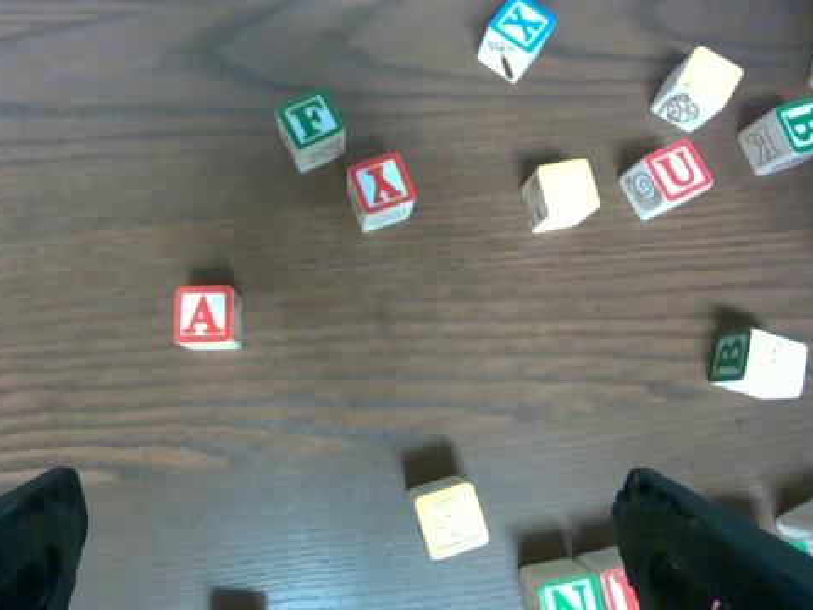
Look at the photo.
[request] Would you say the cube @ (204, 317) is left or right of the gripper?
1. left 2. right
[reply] 1
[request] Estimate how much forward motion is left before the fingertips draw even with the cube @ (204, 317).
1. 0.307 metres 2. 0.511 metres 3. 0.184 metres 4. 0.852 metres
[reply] 3
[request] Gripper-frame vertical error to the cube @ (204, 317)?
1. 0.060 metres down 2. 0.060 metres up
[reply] 1
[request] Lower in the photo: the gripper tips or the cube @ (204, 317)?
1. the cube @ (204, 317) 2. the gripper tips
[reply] 2
